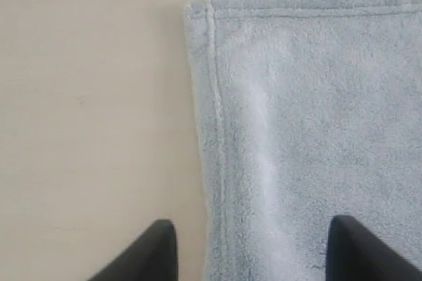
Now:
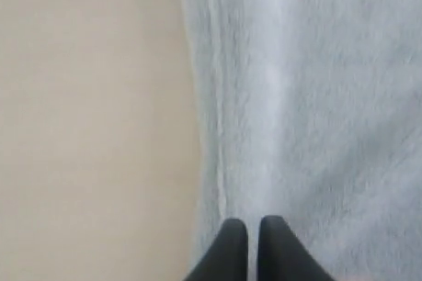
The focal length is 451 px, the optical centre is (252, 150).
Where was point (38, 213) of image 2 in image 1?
[30, 276]
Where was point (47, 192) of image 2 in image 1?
[41, 259]
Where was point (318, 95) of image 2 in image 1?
[258, 198]
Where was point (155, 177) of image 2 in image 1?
hidden
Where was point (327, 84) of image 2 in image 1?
[265, 190]
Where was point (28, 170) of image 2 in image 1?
[27, 240]
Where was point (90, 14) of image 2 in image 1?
[94, 125]
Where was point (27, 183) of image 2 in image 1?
[25, 251]
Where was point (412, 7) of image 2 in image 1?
[325, 143]
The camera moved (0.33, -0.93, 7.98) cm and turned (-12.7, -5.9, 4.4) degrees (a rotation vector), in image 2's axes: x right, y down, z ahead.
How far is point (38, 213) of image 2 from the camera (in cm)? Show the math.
Same point in image 1: (30, 276)
Lens distortion: small
Corrected for the turn = (30, 276) rotated by (12.7, 5.9, -4.4) degrees = (98, 183)
Disparity in x = 98 - 38 = 60 px
Pixels from centre = 98 - 252 = -154 px
Depth = (focal length × move right - pixels from centre × move ahead) / disparity = (451 × 0.33 - (-154) × 7.98) / 60 = (148.83 - (-1228.92)) / 60 = 1377.75 / 60 = 23.0 cm
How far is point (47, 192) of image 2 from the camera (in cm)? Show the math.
Same point in image 1: (41, 259)
Lens distortion: small
Corrected for the turn = (41, 259) rotated by (12.7, 5.9, -4.4) degrees = (105, 168)
Disparity in x = 105 - 47 = 58 px
Pixels from centre = 105 - 252 = -147 px
Depth = (focal length × move right - pixels from centre × move ahead) / disparity = (451 × 0.33 - (-147) × 7.98) / 58 = (148.83 - (-1173.06)) / 58 = 1321.89 / 58 = 22.8 cm
